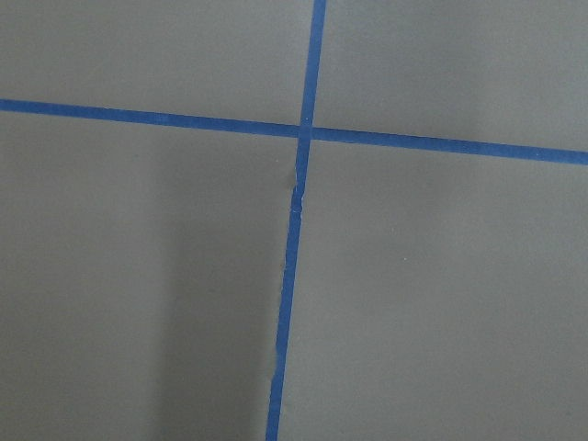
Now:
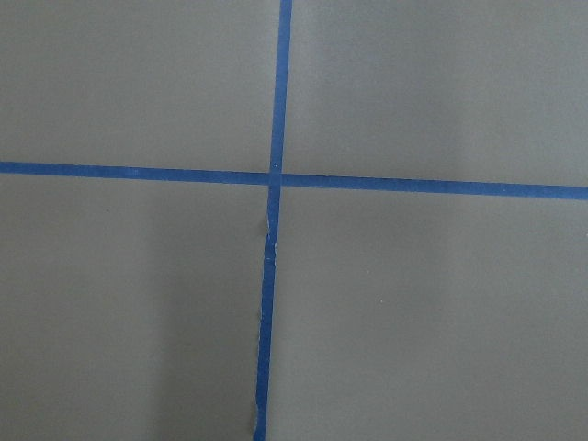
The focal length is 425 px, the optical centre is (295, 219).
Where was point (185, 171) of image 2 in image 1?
[214, 119]
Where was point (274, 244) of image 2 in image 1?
[301, 197]
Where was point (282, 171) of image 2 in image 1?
[313, 124]
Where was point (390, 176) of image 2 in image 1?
[421, 135]
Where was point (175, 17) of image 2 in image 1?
out of view
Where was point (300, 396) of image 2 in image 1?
[319, 345]
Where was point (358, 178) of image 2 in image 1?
[389, 135]
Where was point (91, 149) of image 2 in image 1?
[121, 92]
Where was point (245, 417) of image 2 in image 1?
[265, 362]
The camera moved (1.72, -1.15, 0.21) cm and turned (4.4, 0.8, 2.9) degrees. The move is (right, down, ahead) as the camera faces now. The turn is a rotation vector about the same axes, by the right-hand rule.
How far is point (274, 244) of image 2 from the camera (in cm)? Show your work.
Same point in image 1: (301, 197)
Lens distortion: small
Without the rotation = (301, 197) rotated by (-4.4, -0.8, -2.9) degrees = (295, 230)
Shift in x = 295 - 274 = 21 px
Pixels from centre = 295 - 295 = 0 px
Depth = (focal length × move right - pixels from centre × move ahead) / shift = (425 × 1.72 - 0 × 0.21) / 21 = (731 - 0) / 21 = 731 / 21 = 34.8 cm
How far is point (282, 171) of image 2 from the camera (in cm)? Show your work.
Same point in image 1: (313, 124)
Lens distortion: small
Without the rotation = (313, 124) rotated by (-4.4, -0.8, -2.9) degrees = (303, 157)
Shift in x = 303 - 282 = 21 px
Pixels from centre = 303 - 295 = 8 px
Depth = (focal length × move right - pixels from centre × move ahead) / shift = (425 × 1.72 - 8 × 0.21) / 21 = (731 - 1.68) / 21 = 729.32 / 21 = 34.7 cm
